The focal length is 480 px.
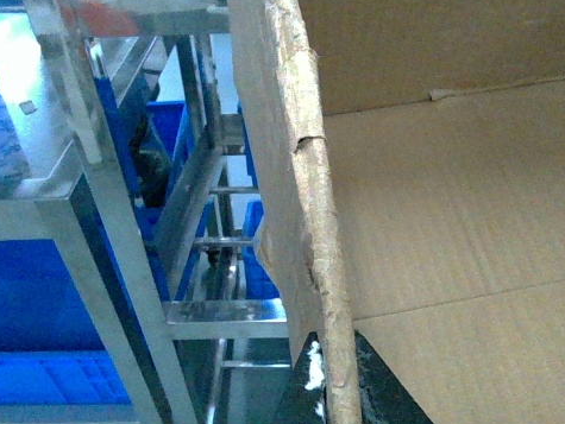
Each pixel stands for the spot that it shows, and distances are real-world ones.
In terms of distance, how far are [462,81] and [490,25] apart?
0.049 metres

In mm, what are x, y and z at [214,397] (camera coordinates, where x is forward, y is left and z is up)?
(1020, 147, -404)

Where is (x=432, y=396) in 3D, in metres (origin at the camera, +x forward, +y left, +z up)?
(0.246, -0.079, -0.097)

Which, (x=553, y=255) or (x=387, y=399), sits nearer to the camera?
(x=387, y=399)

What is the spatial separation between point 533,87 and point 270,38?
0.309m

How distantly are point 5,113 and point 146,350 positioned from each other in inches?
15.86

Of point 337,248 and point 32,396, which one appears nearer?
point 337,248

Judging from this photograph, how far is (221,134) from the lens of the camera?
3.842ft

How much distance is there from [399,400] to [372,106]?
0.959ft

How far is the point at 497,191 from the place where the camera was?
0.311 meters

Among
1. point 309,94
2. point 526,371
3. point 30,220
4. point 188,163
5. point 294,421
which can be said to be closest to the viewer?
point 294,421

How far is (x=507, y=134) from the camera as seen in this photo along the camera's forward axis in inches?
13.13

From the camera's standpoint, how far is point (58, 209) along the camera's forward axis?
51.7cm

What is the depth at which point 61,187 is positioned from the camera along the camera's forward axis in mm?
524

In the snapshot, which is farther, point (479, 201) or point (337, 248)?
point (479, 201)

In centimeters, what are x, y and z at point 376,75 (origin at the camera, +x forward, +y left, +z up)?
(31.5, -6.1, 8.8)

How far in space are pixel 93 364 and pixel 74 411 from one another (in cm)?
13.9

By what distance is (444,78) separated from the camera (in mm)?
332

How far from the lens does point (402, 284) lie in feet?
0.914

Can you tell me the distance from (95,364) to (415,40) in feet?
2.317

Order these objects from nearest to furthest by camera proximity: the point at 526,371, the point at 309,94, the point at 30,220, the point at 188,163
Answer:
the point at 309,94
the point at 526,371
the point at 30,220
the point at 188,163

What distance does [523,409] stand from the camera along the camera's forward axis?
24.2cm

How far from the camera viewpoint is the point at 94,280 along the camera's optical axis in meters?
0.586
